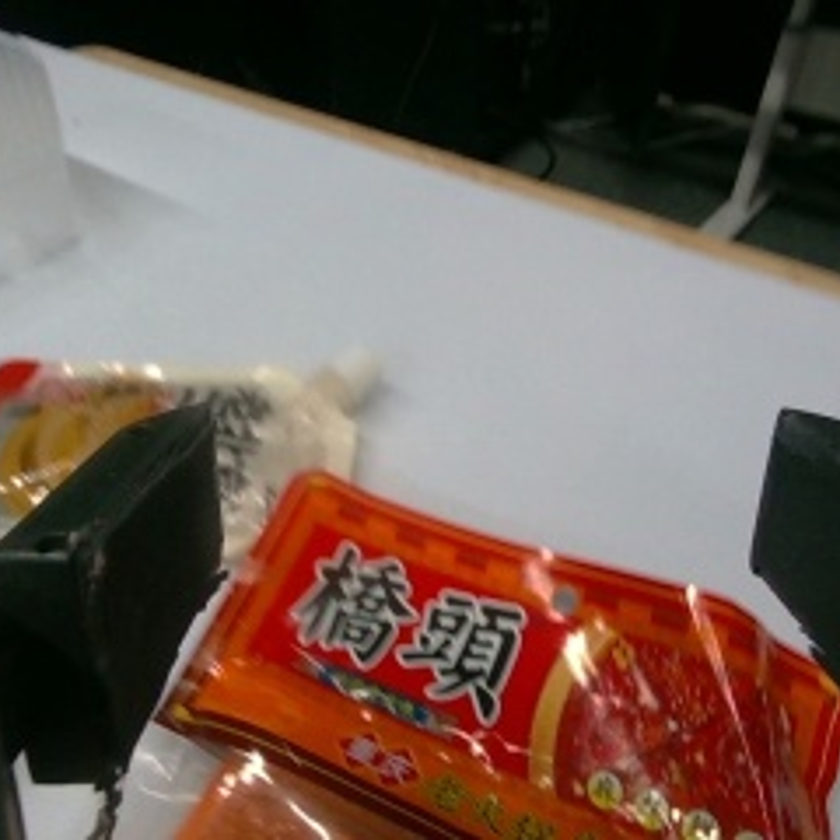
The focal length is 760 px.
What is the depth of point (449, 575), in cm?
22.6
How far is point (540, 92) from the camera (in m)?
1.892
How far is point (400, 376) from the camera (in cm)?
32.2
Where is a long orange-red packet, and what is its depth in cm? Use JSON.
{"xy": [530, 694], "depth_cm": 20.1}
